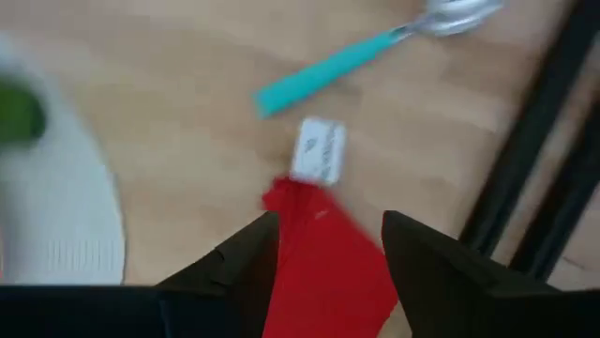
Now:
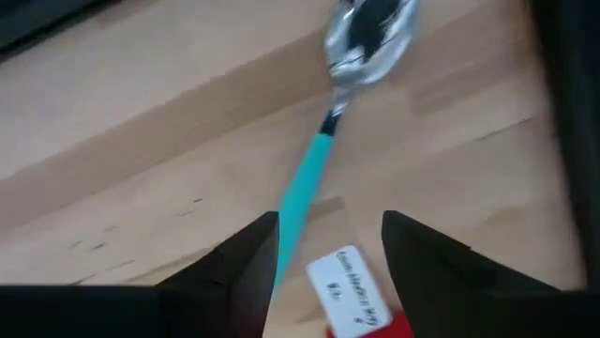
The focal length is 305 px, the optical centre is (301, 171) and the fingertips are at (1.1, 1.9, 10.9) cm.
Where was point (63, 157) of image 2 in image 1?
out of view
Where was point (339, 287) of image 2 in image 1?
[315, 143]
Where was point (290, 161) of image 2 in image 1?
[353, 38]
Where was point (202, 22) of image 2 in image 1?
out of view
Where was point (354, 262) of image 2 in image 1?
[338, 134]
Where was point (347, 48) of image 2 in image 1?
out of view
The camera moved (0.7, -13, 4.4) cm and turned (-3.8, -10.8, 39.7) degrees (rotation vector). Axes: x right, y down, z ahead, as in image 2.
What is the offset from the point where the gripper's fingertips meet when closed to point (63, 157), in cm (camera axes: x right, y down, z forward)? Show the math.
In image 1: out of view, so can't triangulate
Depth by eye ≈ 18.0 cm
Right of the camera ≈ -14.3 cm
Down from the camera ≈ -0.8 cm
Offset = (right, down, depth) − fingertips = (-14.3, -0.8, 18.0) − (1.1, 1.9, 10.9) = (-15.4, -2.7, 7.1) cm
If I closed now, would that point be between the fingertips? no
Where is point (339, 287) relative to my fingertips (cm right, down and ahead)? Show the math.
In image 1: (315, 143)
Lens distortion: small
With the camera's turn undone = (315, 143) rotated by (3.8, 10.8, -39.7) degrees = (341, 101)
Parallax in y = 101 − 287 = -186 px
Pixels from centre = 101 − 171 = -70 px
Depth = (focal length × move down − pixels from centre × move ahead) / parallax = (305 × (-13) − (-70) × 4.4) / (-186) = (-3965 − (-308)) / (-186) = -3657 / (-186) = 19.7 cm
Right of the camera = (x − centre x) × depth / focal length = (339 − 301) × 19.7 / 305 = 2.5 cm
Down from the camera = (y − centre y) × depth / focal length = (287 − 171) × 19.7 / 305 = 7.5 cm
Offset = (right, down, depth) − fingertips = (2.5, 7.5, 19.7) − (1.1, 1.9, 10.9) = (1.4, 5.6, 8.8) cm
If I closed now, would that point be between the fingertips? no
